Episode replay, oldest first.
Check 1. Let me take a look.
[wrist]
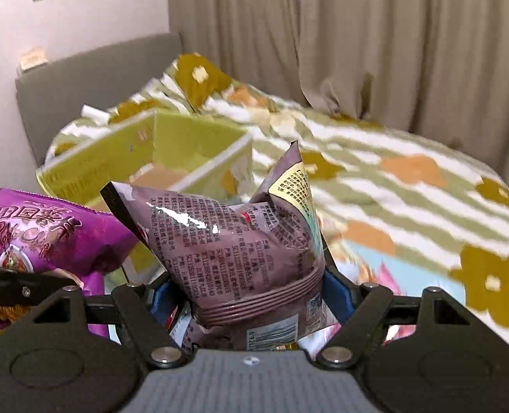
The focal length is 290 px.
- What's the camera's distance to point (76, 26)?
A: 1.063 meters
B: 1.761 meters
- A
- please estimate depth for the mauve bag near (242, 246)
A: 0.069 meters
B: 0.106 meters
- B
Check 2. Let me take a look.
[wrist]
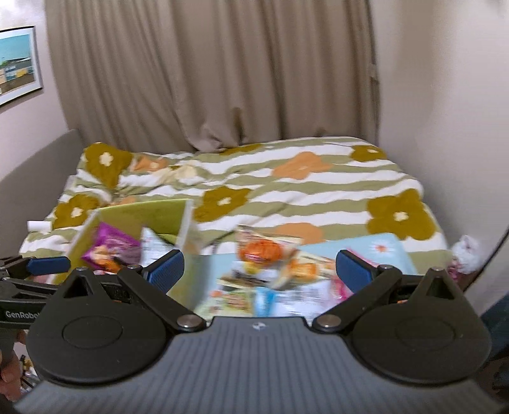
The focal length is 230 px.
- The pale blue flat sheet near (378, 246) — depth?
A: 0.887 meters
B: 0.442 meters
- B
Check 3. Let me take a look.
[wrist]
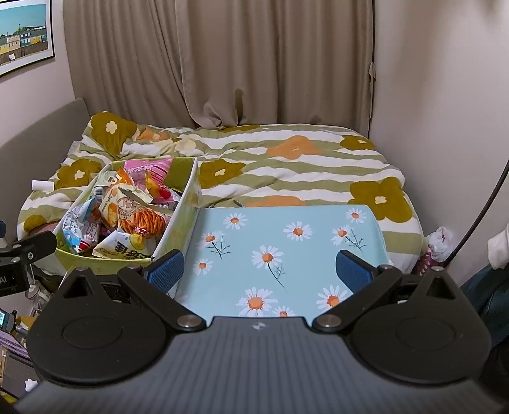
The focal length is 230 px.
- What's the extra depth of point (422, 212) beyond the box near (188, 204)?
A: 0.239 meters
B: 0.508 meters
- B
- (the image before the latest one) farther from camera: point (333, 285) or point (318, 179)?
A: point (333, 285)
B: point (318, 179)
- B
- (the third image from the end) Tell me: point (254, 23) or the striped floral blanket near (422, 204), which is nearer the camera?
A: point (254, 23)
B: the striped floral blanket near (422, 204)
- B
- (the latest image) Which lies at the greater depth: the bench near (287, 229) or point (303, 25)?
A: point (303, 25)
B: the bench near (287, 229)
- A
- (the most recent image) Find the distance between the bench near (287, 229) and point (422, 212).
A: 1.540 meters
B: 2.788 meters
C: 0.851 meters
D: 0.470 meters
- C
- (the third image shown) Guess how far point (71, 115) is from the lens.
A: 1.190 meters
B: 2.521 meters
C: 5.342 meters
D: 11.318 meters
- A
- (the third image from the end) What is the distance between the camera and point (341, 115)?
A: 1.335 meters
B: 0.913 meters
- A
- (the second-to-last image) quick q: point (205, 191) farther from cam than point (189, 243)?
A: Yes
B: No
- A
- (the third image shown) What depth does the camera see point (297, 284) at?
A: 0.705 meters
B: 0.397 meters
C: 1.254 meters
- B
